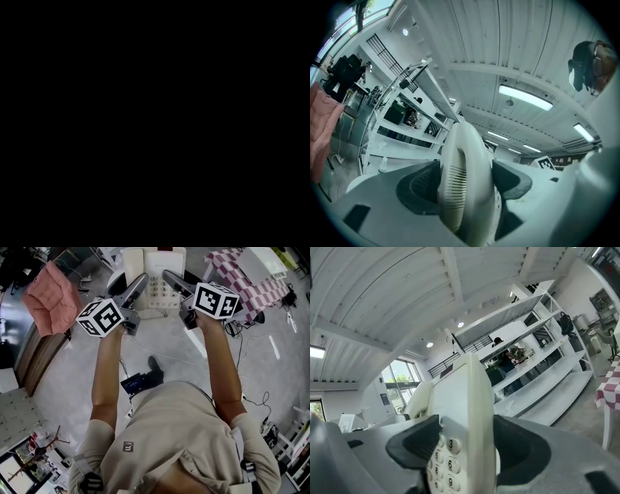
Find the distance between pixel (453, 313) and the camera. Use m. Tell me briefly.
=> I'd say 1.84 metres.
What's the distance to pixel (394, 402) from the camera position (m)? Tell me briefly.
=> 3.68 metres or so.
How far does the camera sit from pixel (390, 385) (m)? Tell me briefly.
=> About 3.95 metres from the camera.
